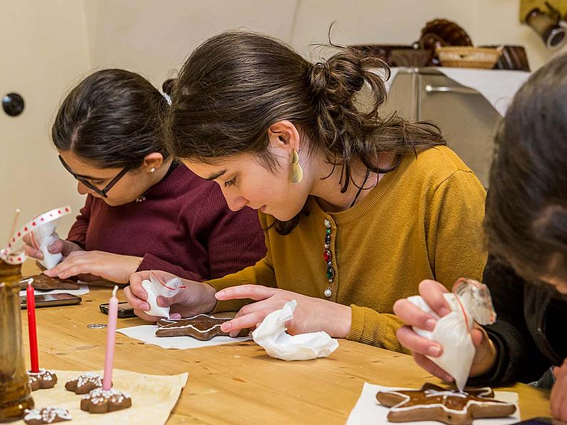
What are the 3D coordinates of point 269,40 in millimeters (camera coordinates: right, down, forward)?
(-27, -333, 1571)

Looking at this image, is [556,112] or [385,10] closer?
[556,112]

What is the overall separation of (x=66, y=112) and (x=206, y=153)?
29.6 inches

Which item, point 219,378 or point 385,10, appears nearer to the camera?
point 219,378

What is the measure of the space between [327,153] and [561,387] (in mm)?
725

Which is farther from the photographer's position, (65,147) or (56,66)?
(56,66)

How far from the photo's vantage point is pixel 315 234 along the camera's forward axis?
177cm

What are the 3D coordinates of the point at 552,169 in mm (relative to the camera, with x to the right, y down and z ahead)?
(269, -43, 817)

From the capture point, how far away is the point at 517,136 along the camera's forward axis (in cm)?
84

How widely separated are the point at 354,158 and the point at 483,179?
6.85 ft

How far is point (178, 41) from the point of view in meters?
3.61

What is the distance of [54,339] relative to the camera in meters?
1.48

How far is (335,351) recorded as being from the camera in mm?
1375

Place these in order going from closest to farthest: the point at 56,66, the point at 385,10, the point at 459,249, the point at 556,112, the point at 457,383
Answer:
1. the point at 556,112
2. the point at 457,383
3. the point at 459,249
4. the point at 56,66
5. the point at 385,10

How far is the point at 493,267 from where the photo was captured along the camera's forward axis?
4.15 ft

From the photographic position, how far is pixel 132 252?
89.6 inches

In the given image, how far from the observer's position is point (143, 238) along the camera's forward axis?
2.27 m

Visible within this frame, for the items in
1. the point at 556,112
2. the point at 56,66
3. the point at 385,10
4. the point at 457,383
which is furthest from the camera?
the point at 385,10

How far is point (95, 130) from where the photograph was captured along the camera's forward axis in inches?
81.6

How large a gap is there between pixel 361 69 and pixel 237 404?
81cm

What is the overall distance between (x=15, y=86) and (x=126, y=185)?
148 centimetres

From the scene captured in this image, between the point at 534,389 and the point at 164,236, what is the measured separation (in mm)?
1280

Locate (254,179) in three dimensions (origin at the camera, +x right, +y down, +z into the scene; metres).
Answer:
(-0.05, -0.06, 1.51)
